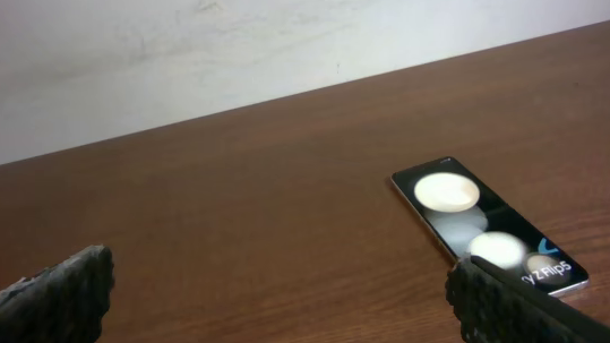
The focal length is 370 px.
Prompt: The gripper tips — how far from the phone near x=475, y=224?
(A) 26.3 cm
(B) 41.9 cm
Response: A

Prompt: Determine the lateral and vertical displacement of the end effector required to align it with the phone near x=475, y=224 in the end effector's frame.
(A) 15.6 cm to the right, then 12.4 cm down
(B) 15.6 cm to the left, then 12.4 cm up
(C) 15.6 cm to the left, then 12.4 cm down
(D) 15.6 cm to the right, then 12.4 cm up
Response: A

